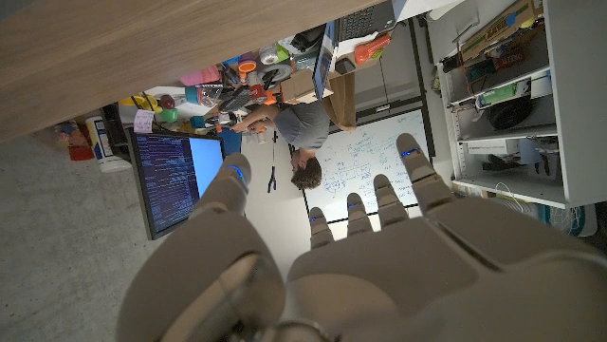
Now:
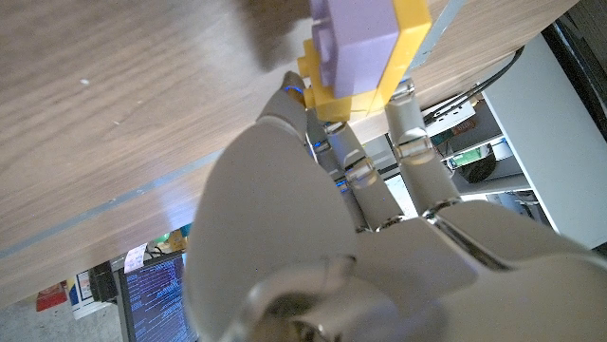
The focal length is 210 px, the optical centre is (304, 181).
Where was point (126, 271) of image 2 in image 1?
[136, 131]
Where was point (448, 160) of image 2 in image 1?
[477, 97]
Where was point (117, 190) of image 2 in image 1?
out of view
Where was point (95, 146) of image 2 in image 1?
out of view
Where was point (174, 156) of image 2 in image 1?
out of view
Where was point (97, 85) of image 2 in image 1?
out of view
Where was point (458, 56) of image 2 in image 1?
out of view
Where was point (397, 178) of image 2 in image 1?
[418, 112]
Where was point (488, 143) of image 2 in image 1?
[529, 78]
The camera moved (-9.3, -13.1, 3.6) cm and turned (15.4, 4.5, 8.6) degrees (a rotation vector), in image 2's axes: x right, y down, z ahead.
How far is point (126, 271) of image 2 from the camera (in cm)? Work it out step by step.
Same point in image 1: (136, 131)
Lens distortion: small, but non-square pixels can throw off triangulation
Estimated depth ≈ 65.7 cm
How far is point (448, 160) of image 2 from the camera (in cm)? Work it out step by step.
Same point in image 1: (477, 97)
Lens distortion: small, but non-square pixels can throw off triangulation
Estimated depth ≈ 166.3 cm
